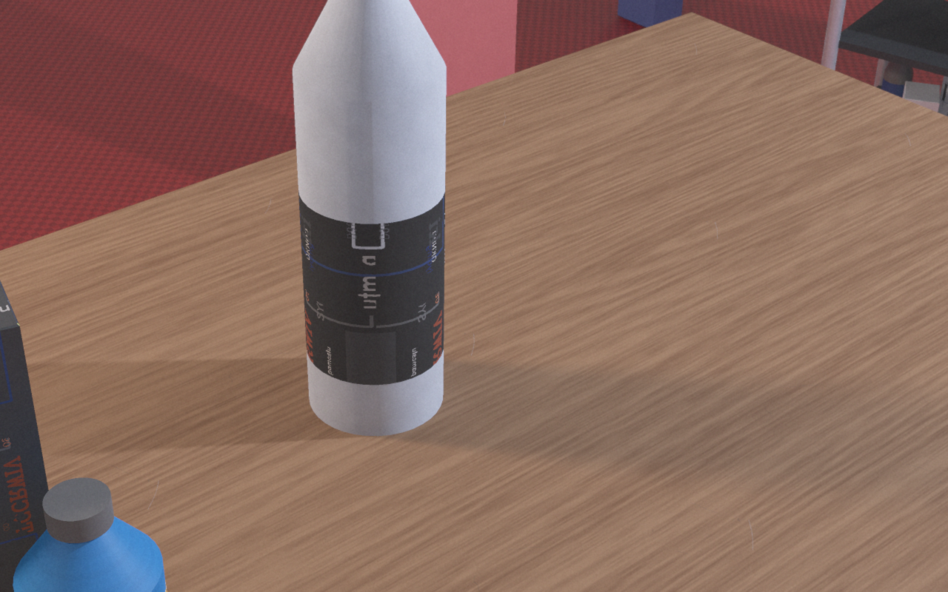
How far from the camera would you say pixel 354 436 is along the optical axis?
3.103 ft

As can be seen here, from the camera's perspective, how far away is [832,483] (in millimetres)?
916

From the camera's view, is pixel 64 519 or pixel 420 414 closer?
pixel 64 519

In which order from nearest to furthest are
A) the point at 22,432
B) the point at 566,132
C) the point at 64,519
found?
the point at 64,519
the point at 22,432
the point at 566,132

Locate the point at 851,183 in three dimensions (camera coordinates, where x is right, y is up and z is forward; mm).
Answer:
(313, 94, 1243)

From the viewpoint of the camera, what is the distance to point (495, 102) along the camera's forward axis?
1360mm

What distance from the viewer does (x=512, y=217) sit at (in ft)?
3.882

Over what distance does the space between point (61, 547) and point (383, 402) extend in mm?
296

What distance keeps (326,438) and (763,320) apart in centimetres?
33.1

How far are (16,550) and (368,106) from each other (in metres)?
0.296

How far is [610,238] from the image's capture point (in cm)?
115.9

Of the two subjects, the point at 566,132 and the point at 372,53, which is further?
the point at 566,132

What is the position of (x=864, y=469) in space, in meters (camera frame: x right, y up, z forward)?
(0.242, -0.108, 0.928)

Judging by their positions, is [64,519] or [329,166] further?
[329,166]

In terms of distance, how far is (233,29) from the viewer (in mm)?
3123

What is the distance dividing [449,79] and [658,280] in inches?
47.28

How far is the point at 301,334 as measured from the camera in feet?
3.413

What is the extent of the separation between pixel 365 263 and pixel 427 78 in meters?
0.117

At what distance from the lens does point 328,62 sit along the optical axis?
82.5 centimetres

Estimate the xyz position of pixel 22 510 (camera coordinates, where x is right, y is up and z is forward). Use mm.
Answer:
(-220, -105, 731)

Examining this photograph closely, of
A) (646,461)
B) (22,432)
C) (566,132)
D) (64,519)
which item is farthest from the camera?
(566,132)

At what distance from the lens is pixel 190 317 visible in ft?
3.466

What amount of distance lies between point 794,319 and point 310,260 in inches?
14.59
